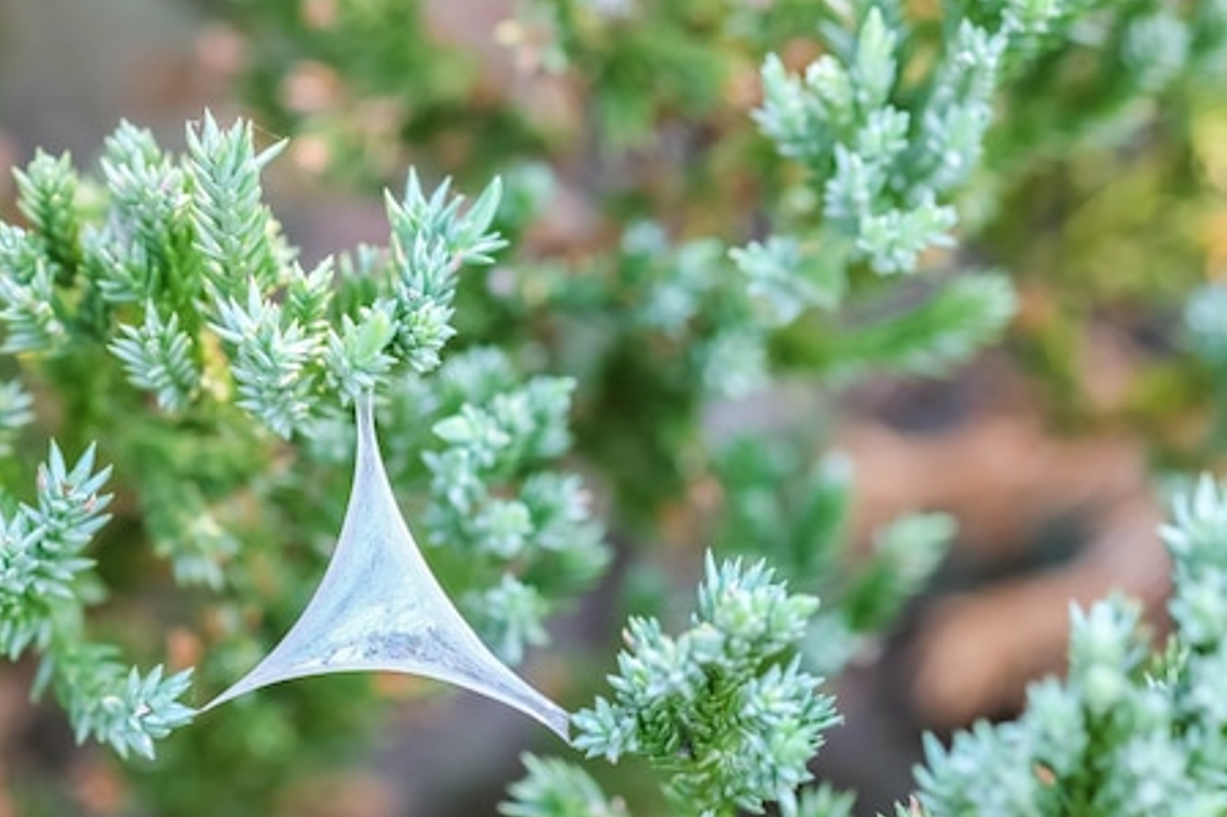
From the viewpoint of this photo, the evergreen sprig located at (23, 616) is 29.4 centimeters away.
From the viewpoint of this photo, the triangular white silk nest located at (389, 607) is 28.6 centimeters away.
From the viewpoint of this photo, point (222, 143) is 27.3 centimeters away.
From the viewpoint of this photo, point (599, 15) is 36.2 centimeters away.
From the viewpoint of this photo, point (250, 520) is 32.7 centimeters away.
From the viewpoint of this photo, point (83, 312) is 30.2 centimeters away.
